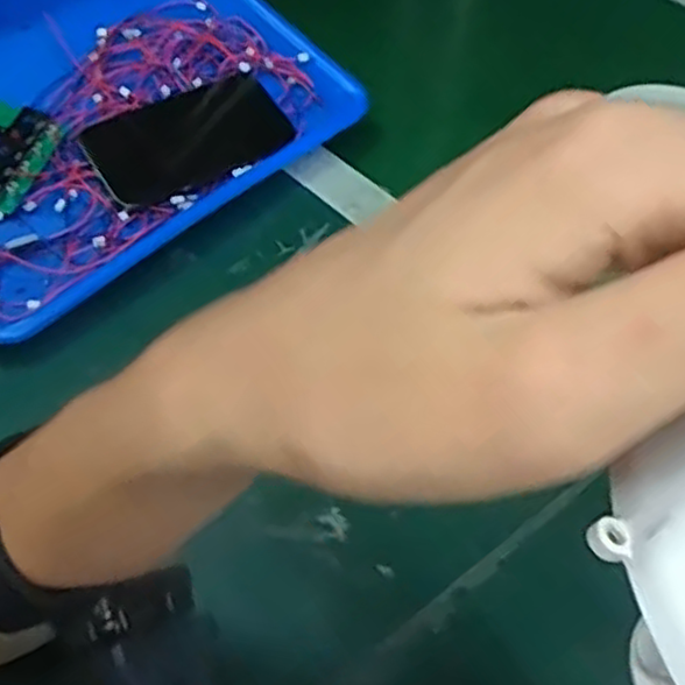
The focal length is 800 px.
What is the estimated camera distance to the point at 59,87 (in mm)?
562

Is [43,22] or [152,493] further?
[43,22]

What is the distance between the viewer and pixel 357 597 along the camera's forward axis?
39.1 centimetres

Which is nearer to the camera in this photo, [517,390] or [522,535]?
[517,390]

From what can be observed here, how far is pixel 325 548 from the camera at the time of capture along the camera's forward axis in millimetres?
408

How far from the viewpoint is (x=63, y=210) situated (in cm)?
51.5

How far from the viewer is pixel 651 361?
0.115 meters

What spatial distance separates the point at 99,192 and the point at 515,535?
33.7cm

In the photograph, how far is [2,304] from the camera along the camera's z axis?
18.54 inches

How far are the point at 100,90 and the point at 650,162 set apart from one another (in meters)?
0.513

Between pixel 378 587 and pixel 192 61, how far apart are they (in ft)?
1.347

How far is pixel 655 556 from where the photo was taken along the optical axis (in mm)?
135

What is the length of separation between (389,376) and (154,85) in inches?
19.75

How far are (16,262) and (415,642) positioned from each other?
324mm

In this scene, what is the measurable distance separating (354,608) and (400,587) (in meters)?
0.026

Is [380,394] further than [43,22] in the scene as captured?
No

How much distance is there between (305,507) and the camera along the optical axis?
41.9 centimetres

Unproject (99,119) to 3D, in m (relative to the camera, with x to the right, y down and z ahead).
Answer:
(-0.171, -0.157, 0.550)

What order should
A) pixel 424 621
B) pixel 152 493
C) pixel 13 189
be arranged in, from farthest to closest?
pixel 13 189 > pixel 424 621 > pixel 152 493

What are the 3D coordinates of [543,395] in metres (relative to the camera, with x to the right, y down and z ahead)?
(0.029, 0.008, 0.118)

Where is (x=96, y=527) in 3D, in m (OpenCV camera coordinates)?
(-0.064, 0.048, 0.202)

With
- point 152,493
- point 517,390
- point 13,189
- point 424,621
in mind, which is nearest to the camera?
point 517,390

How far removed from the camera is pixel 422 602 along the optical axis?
39.4cm
